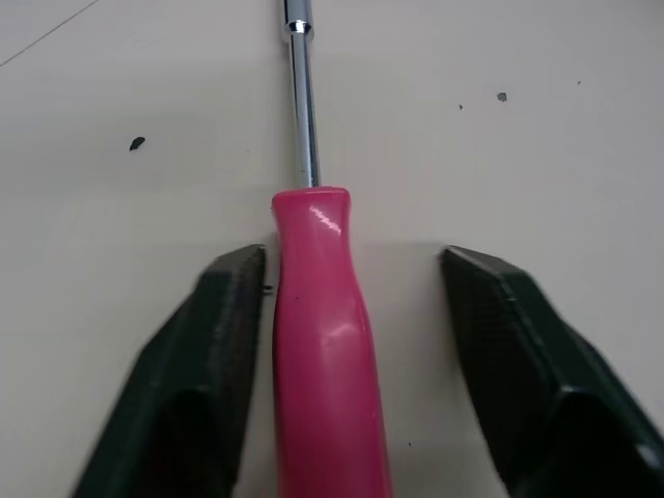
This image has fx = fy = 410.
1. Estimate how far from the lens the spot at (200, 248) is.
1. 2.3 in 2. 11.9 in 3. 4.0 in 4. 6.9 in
3
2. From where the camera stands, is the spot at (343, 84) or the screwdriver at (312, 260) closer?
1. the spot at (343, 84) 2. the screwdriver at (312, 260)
2
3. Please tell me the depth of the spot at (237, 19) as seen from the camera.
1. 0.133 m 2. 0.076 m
1
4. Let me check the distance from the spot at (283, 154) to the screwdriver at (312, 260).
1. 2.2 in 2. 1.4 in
2
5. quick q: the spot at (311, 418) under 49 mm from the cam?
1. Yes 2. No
2
